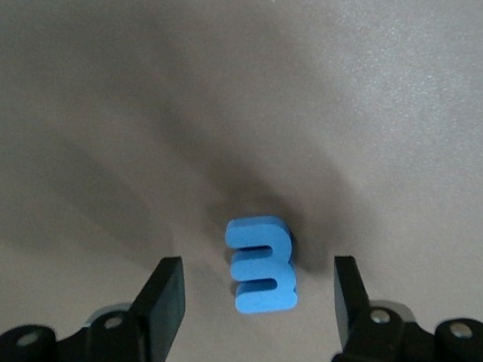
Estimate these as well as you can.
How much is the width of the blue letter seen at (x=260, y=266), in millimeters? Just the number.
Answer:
22
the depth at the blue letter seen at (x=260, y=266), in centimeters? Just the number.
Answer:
15.7
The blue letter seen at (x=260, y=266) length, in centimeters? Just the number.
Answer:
3.7
